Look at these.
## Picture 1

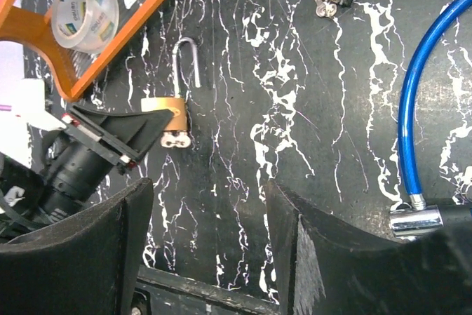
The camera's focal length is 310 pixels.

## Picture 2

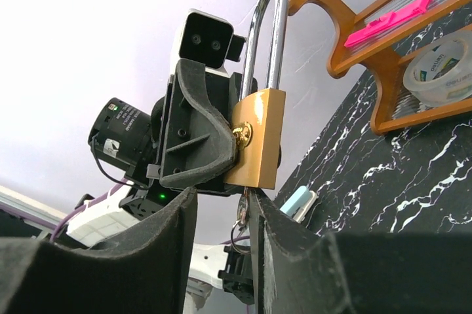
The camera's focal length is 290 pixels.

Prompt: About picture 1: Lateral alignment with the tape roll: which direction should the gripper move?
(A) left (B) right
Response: A

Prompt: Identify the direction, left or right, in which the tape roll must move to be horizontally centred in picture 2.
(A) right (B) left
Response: B

